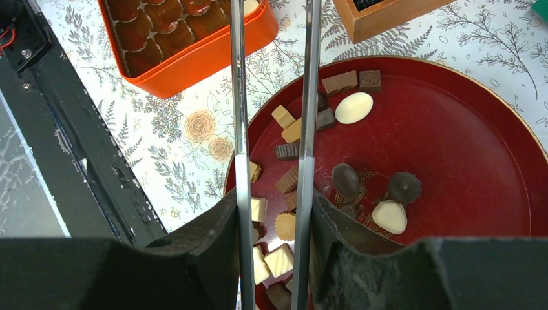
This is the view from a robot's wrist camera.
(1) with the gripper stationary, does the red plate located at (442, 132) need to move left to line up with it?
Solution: Yes.
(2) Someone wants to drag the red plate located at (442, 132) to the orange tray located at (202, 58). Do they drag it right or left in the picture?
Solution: Left.
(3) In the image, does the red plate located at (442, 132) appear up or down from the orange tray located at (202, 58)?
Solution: Down.
